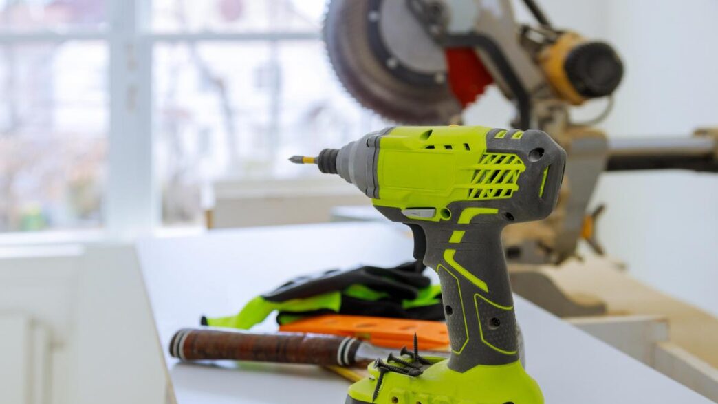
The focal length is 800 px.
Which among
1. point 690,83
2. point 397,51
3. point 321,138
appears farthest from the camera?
point 321,138

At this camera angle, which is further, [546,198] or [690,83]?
[690,83]

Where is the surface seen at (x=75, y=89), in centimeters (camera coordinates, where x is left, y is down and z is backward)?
(102, -40, -290)

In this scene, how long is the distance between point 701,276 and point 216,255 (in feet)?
5.67

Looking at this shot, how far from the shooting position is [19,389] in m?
2.18

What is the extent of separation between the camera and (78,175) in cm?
297

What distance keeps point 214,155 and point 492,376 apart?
2499 millimetres

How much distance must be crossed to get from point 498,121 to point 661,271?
79 centimetres

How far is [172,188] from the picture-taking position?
10.00 ft

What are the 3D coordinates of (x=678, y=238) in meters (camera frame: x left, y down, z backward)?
(-1.07, 0.12, -2.69)

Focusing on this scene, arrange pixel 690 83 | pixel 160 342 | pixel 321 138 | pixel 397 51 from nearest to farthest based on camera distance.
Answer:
pixel 160 342, pixel 397 51, pixel 690 83, pixel 321 138

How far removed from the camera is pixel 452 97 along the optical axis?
5.35ft

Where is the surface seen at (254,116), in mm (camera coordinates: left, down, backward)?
(401, -326, -3068)

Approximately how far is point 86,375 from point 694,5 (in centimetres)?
211

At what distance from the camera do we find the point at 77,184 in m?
2.98

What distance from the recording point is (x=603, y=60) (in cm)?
155

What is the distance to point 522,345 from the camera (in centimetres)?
83

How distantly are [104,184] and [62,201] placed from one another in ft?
0.54

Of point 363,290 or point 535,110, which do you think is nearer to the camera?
point 363,290

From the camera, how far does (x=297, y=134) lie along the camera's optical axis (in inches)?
123

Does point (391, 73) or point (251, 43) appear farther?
point (251, 43)

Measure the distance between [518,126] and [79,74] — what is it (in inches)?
73.0

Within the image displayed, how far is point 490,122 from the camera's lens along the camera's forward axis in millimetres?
2990
